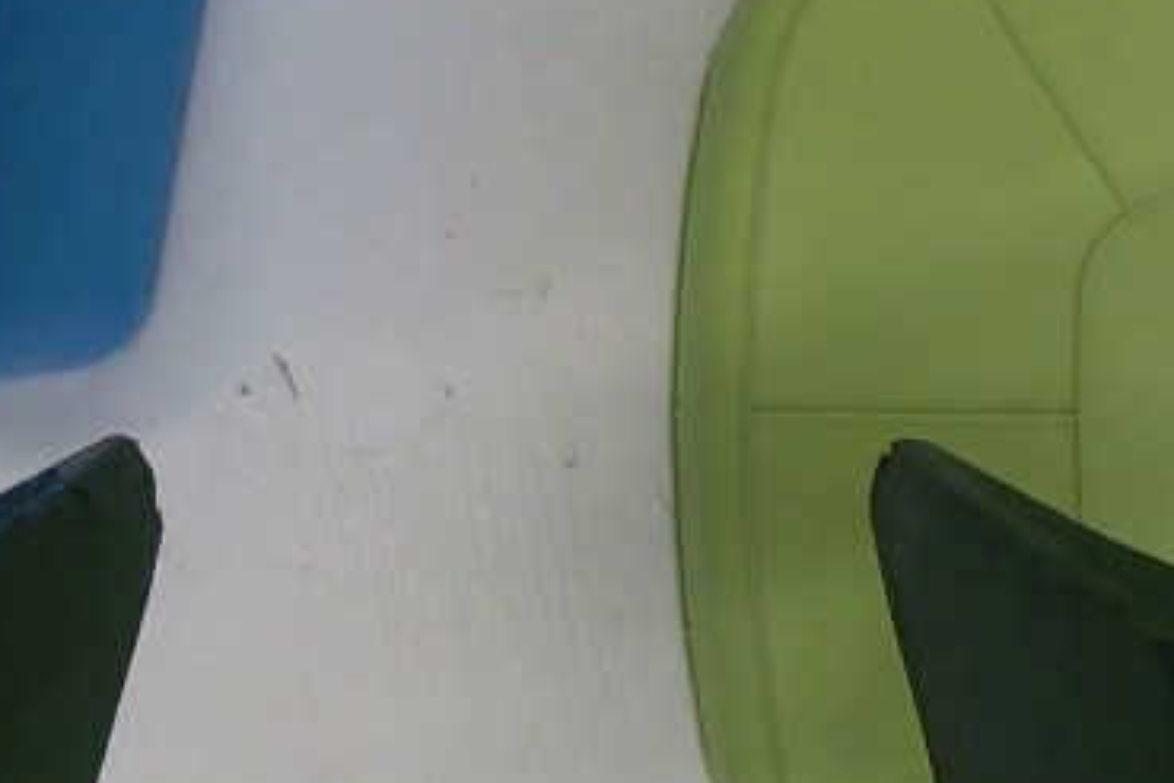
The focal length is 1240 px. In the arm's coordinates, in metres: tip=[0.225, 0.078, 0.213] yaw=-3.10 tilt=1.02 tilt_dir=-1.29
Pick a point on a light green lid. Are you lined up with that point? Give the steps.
Light green lid: pixel (1096, 253)
Where the gripper would land if lowered vertically: (726, 456)
Gap right in the image ≈ 0.073 m
Gap up in the image ≈ 0.039 m
Image right, in the arm's axes = (cos(yaw), sin(yaw)) = (cos(-3.10), sin(-3.10)) = (-0.999, -0.042)
Image up, in the arm's axes = (-sin(yaw), cos(yaw)) = (0.042, -0.999)
Move = gap right × image right + gap up × image up = 0.073 × (-0.999, -0.042) + 0.039 × (0.042, -0.999) = (-0.071, -0.042) m
Target = tip + move = (0.225, 0.078) + (-0.071, -0.042) = (0.154, 0.036) m
Distance to move = √((-0.071)² + (-0.042)²) = 0.082 m
Lined up (within 0.02 m)? 0.082 ≥ 0.02, so no
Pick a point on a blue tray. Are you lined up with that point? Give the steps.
Blue tray: pixel (62, 30)
Where the gripper would land if lowered vertically: (726, 456)
Gap right in the image ≈ -0.169 m
Gap up in the image ≈ 0.108 m
Image right, in the arm's axes = (cos(yaw), sin(yaw)) = (cos(-3.10), sin(-3.10)) = (-0.999, -0.042)
Image up, in the arm's axes = (-sin(yaw), cos(yaw)) = (0.042, -0.999)
Move = gap right × image right + gap up × image up = -0.169 × (-0.999, -0.042) + 0.108 × (0.042, -0.999) = (0.173, -0.101) m
Target = tip + move = (0.225, 0.078) + (0.173, -0.101) = (0.398, -0.023) m
Distance to move = √(0.173² + (-0.101)²) = 0.200 m
Lined up (within 0.02 m)? 0.200 ≥ 0.02, so no
